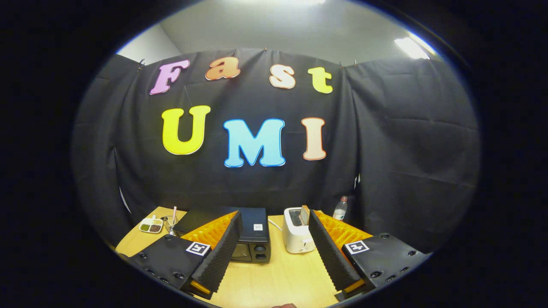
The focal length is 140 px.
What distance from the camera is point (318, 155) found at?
68.1 cm

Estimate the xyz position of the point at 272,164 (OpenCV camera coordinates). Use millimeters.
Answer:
(-27, 39, 627)

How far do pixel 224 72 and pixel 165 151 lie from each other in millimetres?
532

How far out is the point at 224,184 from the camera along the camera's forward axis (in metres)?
0.595

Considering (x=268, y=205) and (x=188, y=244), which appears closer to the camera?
(x=188, y=244)

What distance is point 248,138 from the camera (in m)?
0.591

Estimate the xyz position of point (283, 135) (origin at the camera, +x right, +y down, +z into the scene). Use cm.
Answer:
(2.4, -11.1, 62.6)

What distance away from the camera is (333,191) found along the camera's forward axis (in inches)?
27.83

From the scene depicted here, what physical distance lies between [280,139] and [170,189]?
0.650 m

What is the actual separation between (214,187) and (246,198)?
164 mm

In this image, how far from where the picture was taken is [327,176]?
710 mm

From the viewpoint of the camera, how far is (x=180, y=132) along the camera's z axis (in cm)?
51.8

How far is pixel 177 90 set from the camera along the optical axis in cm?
47.5

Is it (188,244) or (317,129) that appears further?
(317,129)

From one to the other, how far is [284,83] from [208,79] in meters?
0.384

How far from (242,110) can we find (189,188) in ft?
1.655

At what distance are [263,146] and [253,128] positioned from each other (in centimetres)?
10.1

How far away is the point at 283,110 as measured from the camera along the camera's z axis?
61.2 cm

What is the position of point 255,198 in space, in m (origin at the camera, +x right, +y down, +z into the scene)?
(-0.109, 0.232, 0.634)

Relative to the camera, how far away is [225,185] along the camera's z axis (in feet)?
1.956

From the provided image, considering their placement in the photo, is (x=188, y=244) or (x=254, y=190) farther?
(x=254, y=190)
